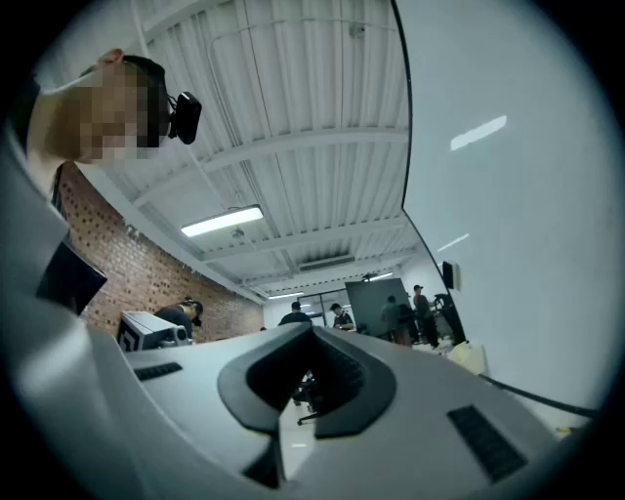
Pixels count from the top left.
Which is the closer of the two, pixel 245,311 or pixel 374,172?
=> pixel 374,172
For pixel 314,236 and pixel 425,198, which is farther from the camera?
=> pixel 314,236
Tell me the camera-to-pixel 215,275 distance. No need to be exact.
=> 307 cm
